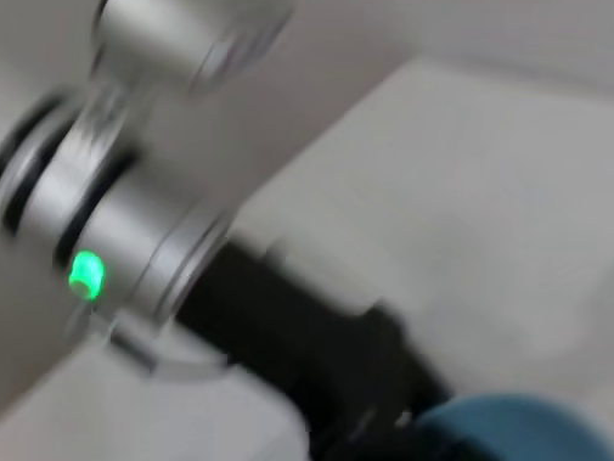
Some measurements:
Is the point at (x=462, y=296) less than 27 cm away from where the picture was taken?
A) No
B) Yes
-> A) No
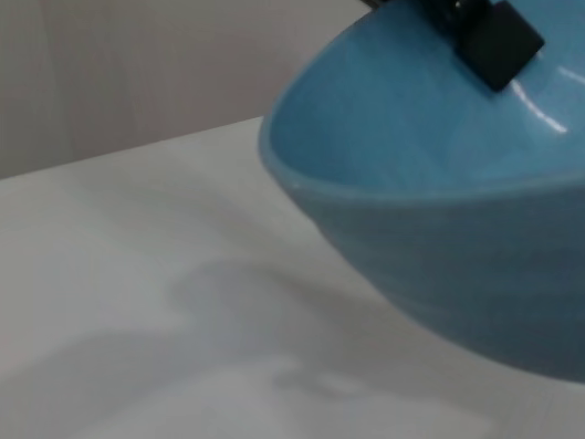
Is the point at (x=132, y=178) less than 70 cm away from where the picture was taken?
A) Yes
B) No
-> A) Yes
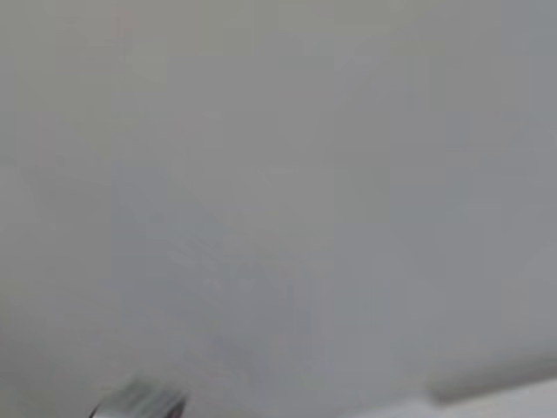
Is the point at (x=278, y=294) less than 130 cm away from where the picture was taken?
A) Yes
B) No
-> A) Yes
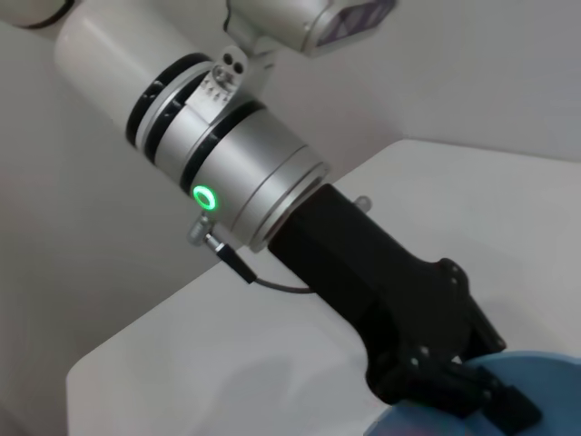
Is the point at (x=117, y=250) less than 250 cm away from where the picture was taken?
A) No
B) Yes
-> B) Yes
